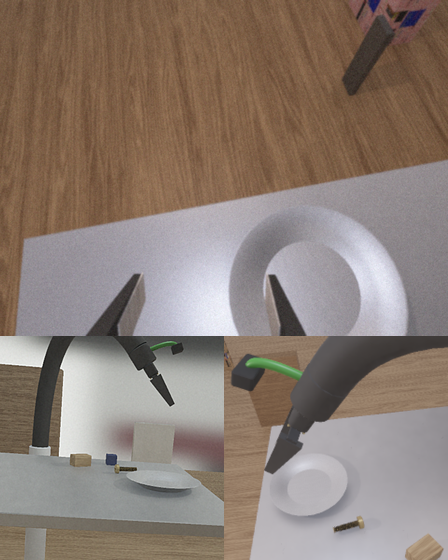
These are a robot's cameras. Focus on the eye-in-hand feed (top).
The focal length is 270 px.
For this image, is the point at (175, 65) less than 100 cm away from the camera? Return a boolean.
False
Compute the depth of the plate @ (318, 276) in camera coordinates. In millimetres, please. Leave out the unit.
366
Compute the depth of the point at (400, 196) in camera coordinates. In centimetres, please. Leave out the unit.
40.9
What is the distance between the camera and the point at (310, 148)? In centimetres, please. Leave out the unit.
138.7
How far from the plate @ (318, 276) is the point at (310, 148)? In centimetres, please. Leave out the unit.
109.6
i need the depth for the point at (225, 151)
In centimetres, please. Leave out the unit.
139.1
